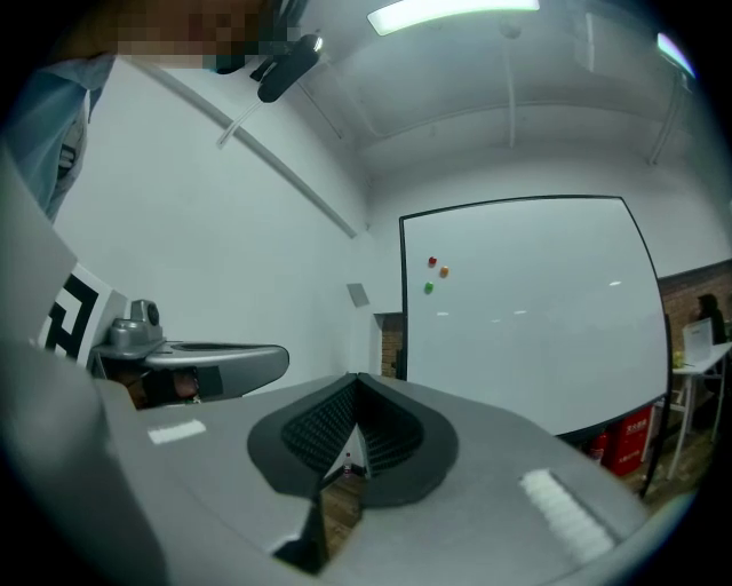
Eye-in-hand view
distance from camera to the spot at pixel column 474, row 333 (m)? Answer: Close to 0.491 m.
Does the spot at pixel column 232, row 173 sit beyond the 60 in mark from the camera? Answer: no
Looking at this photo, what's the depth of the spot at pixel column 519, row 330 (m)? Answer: That's 0.426 m.
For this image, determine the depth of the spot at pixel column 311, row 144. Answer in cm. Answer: I'd say 111.0 cm.
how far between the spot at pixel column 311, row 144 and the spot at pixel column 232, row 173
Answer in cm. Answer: About 75.8 cm, straight-line.
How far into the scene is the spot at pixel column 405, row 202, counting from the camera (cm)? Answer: It's about 163.2 cm away.
